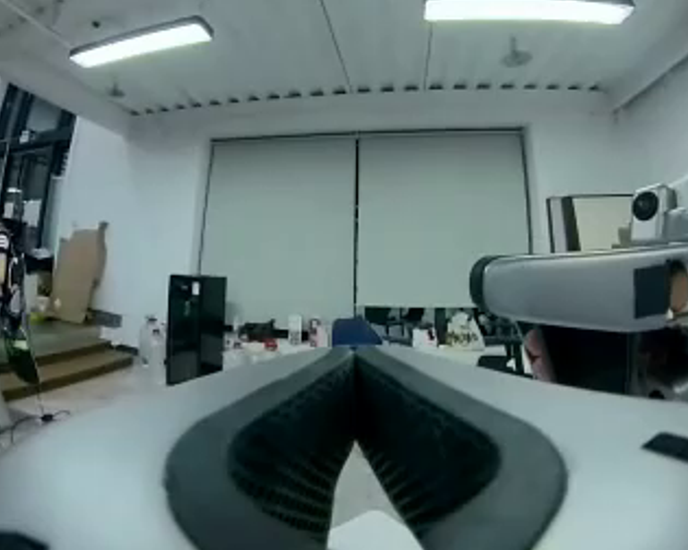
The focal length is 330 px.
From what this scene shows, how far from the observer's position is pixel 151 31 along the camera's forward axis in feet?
4.878

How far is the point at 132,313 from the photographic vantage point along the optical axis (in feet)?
12.027

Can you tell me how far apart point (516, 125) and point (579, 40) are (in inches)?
44.50

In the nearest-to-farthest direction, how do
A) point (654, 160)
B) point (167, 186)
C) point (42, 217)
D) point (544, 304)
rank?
point (544, 304) < point (654, 160) < point (167, 186) < point (42, 217)

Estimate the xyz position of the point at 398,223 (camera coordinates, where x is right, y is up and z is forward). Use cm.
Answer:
(56.9, 52.1, 337.7)

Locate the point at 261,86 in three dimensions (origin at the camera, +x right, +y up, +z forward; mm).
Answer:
(-858, 1859, 2878)

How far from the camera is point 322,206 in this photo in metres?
3.483

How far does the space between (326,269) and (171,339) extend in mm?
1670

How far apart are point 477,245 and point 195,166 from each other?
324.6 centimetres

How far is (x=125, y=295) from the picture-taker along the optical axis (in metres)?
3.682

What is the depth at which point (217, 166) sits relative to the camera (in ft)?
11.912

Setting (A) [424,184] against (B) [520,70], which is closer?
(B) [520,70]

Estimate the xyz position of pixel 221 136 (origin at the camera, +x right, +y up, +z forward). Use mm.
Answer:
(-1437, 1549, 3436)

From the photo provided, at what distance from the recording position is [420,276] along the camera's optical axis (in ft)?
11.110

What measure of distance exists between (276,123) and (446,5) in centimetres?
243.4

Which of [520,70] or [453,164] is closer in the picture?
[520,70]

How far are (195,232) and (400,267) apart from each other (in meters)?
2.296

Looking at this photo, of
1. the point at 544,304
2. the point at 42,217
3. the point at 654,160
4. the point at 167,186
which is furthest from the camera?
the point at 42,217

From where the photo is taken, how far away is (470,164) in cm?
319.3

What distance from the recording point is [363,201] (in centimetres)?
341.6

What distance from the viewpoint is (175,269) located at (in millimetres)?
3562

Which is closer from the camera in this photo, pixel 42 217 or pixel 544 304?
pixel 544 304

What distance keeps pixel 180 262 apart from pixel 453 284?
296.2cm
